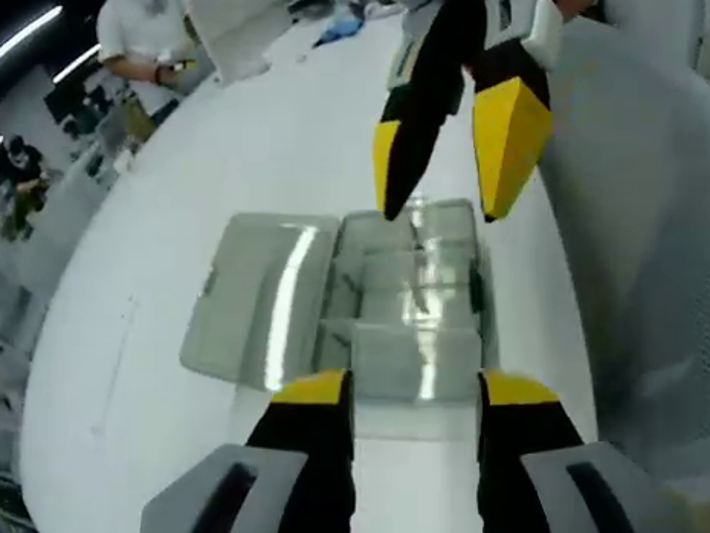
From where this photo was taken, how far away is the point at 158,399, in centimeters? Looks like 31.9 centimeters.
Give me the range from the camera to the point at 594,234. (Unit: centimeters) I'd say 24.2 centimeters.
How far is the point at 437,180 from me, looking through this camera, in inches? Roughly 13.7 inches.
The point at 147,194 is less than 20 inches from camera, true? no
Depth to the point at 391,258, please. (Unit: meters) About 0.277 meters from the camera.
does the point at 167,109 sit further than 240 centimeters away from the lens no
